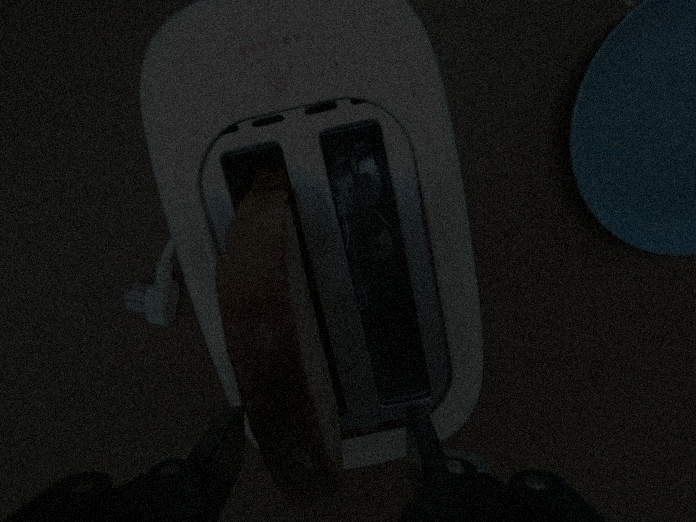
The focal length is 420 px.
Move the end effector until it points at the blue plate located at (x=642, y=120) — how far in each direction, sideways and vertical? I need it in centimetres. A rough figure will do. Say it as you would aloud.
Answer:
twenty-three centimetres right and sixteen centimetres up
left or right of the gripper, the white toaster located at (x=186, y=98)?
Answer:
left
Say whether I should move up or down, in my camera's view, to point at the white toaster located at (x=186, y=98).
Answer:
up
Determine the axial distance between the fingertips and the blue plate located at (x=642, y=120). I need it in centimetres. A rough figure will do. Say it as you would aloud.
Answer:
seventeen centimetres
